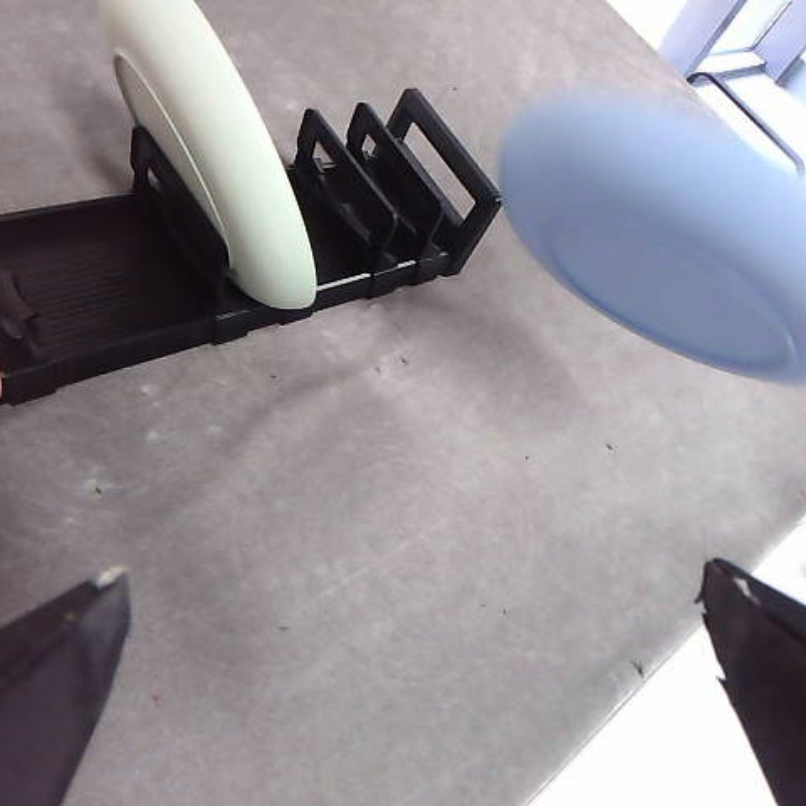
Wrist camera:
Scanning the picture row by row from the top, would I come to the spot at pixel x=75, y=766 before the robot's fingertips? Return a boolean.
false
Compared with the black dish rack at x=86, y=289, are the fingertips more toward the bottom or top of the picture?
bottom
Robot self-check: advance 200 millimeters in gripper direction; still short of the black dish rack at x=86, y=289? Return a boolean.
true
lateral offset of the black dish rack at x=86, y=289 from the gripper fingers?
7.8 inches left
